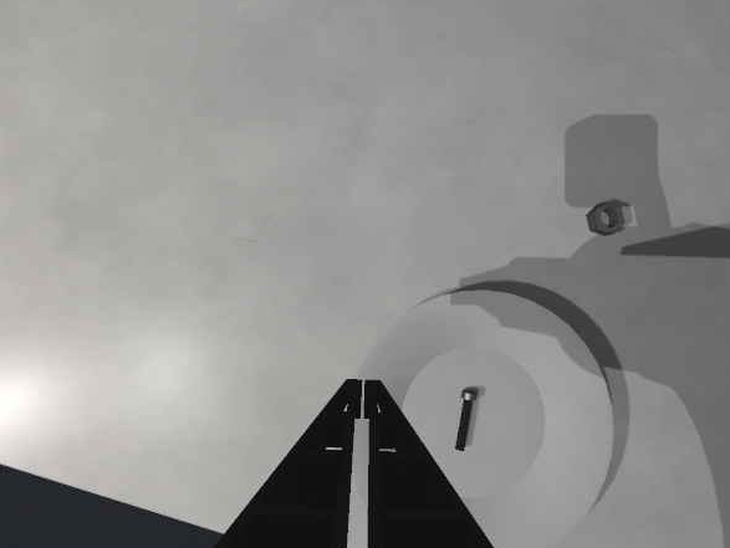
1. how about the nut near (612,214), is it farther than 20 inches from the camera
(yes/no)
no
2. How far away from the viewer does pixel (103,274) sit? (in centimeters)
around 27.2 centimeters
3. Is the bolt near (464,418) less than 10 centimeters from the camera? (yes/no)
no
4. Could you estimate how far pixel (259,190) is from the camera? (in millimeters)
around 280 millimeters
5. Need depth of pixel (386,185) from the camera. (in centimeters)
around 28.5 centimeters
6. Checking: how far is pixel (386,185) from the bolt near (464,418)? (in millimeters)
around 154 millimeters
